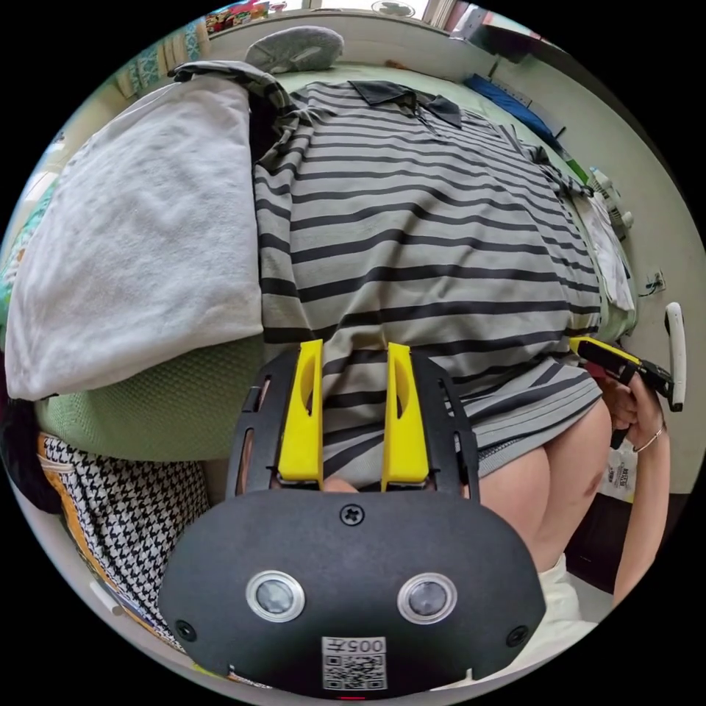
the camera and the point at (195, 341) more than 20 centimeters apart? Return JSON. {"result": false}
